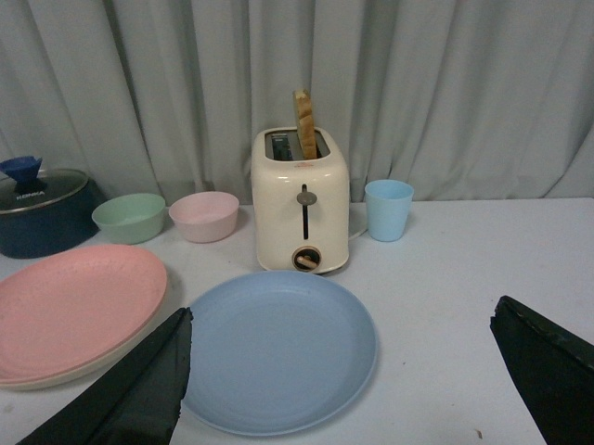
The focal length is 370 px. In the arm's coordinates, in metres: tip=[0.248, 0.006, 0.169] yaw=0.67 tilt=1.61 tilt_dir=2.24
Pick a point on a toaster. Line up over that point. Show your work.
Toaster: pixel (300, 195)
Spot straight below the gripper: below the image
Offset right in the image ~ -0.010 m
Offset up in the image ~ 0.336 m
Image right, in the arm's axes = (cos(yaw), sin(yaw)) = (cos(0.67), sin(0.67)) = (0.784, 0.621)
Image up, in the arm's axes = (-sin(yaw), cos(yaw)) = (-0.621, 0.784)
Move = offset right * image right + offset up * image up = -0.010 * (0.784, 0.621) + 0.336 * (-0.621, 0.784) = (-0.216, 0.257) m
Goal = tip + move = (0.248, 0.006) + (-0.216, 0.257) = (0.032, 0.263) m
Length of the move = sqrt((-0.216)**2 + 0.257**2) = 0.336 m
Lined up already (within 0.02 m)? 0.336 >= 0.02, so no
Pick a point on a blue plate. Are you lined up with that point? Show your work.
Blue plate: pixel (285, 340)
Spot straight below the gripper: below the image
Offset right in the image ~ -0.031 m
Offset up in the image ~ 0.236 m
Image right, in the arm's axes = (cos(yaw), sin(yaw)) = (cos(0.67), sin(0.67)) = (0.784, 0.621)
Image up, in the arm's axes = (-sin(yaw), cos(yaw)) = (-0.621, 0.784)
Move = offset right * image right + offset up * image up = -0.031 * (0.784, 0.621) + 0.236 * (-0.621, 0.784) = (-0.171, 0.166) m
Goal = tip + move = (0.248, 0.006) + (-0.171, 0.166) = (0.077, 0.172) m
Length of the move = sqrt((-0.171)**2 + 0.166**2) = 0.238 m
Lined up (within 0.02 m)? 0.238 >= 0.02, so no
